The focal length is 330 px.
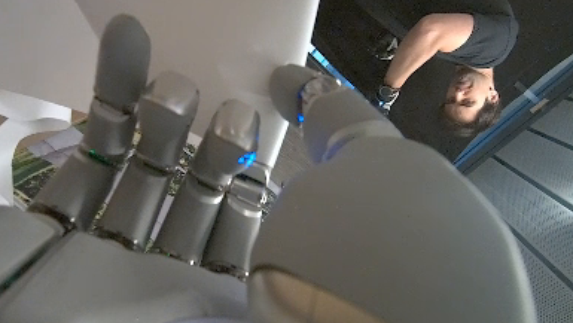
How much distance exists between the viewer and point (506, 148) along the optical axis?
169.7cm

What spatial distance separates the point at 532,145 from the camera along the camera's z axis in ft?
5.278

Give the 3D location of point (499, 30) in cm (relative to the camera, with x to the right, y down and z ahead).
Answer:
(60.6, -35.5, 114.9)

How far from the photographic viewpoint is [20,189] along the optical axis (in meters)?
0.453

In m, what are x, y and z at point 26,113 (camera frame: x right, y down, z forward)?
(-0.302, -0.052, 0.333)

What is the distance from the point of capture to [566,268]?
4.248 feet

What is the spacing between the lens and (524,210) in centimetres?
150.2

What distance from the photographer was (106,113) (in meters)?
0.099

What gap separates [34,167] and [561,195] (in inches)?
66.15

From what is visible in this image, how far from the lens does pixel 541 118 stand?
1637mm

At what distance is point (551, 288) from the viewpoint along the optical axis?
4.237ft

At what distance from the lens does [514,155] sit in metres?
1.649

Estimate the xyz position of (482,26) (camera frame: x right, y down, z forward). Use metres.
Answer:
(0.551, -0.363, 1.124)
